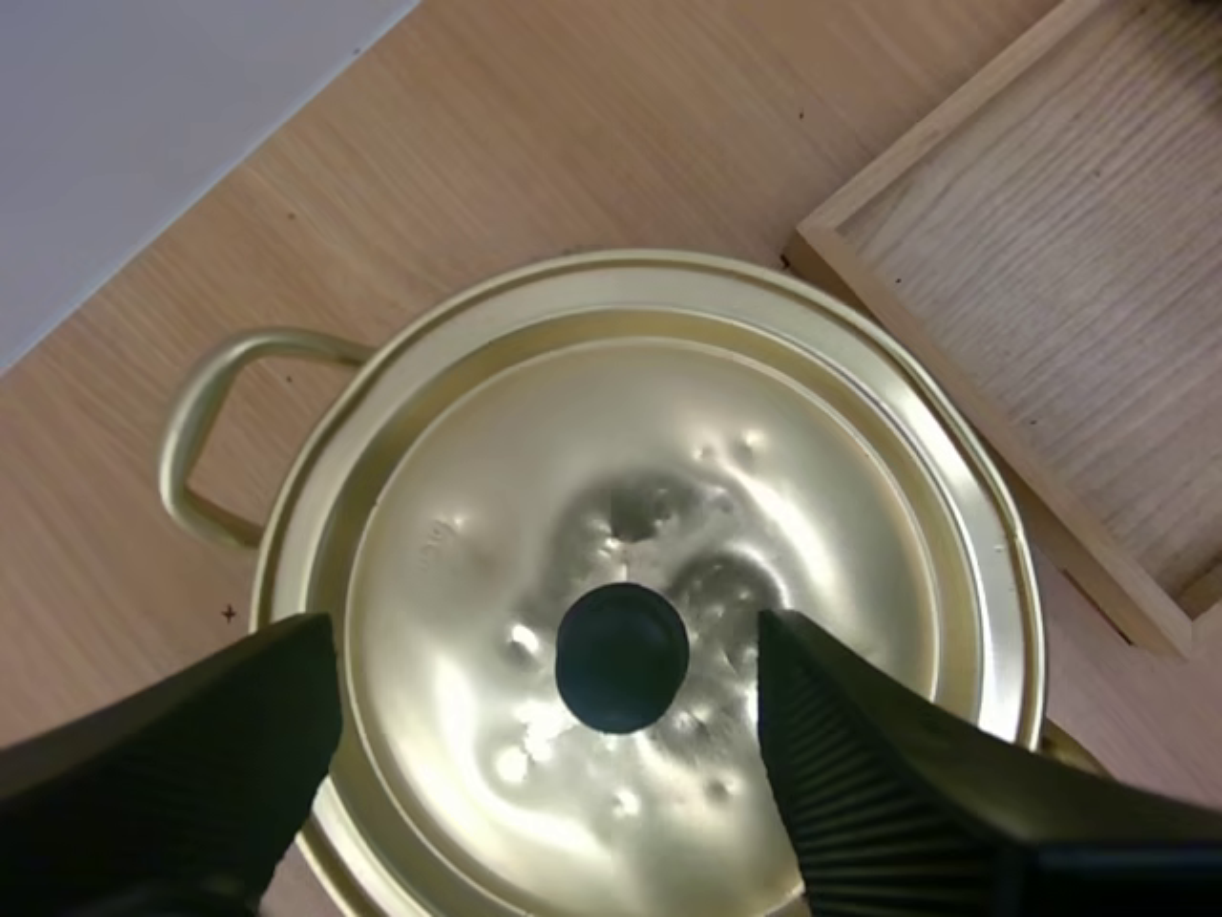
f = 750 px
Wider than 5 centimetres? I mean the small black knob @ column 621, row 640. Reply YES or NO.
NO

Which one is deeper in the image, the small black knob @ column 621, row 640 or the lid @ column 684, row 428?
the lid

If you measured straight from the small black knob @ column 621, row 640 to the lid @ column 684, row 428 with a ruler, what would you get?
about 5.1 centimetres

